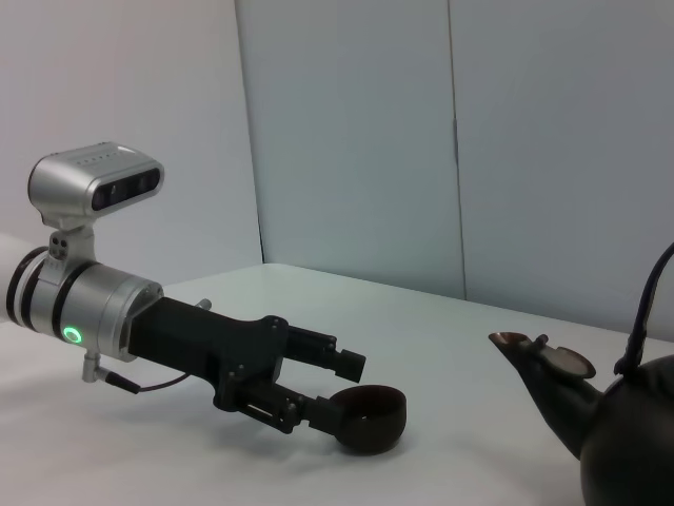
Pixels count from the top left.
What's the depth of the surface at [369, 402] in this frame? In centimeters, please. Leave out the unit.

43.3

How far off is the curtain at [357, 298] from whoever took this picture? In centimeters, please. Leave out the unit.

Not in the image.

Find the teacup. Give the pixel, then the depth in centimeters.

[369, 419], 39.5 cm

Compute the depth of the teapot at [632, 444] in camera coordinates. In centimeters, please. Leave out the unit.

24.8

